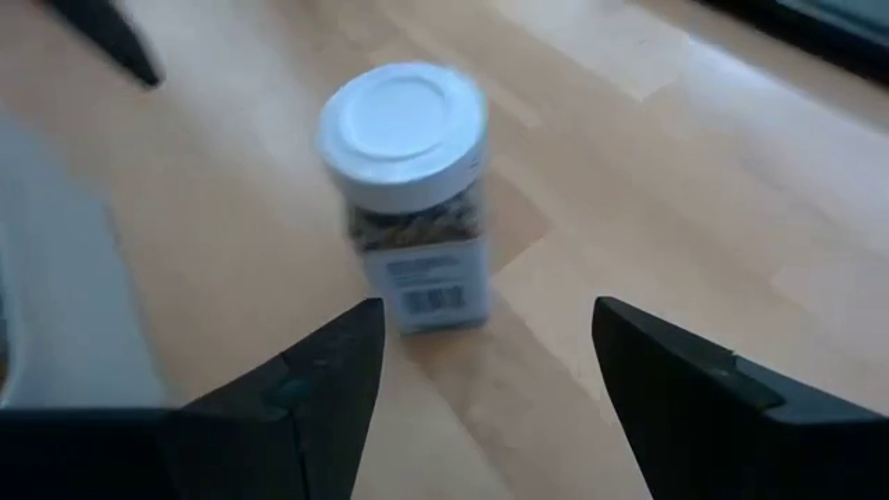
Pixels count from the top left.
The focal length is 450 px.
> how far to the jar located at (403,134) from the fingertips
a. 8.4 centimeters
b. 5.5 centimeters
b
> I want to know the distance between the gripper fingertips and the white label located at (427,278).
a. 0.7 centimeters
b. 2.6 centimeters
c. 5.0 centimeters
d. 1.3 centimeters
c
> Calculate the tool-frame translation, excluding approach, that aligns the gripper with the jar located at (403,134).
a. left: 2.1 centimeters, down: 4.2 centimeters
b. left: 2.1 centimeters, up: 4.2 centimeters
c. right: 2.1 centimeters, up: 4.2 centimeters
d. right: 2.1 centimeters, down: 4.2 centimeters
b
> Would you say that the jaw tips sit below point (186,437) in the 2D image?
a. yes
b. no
b
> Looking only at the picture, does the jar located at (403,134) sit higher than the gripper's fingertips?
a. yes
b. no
a
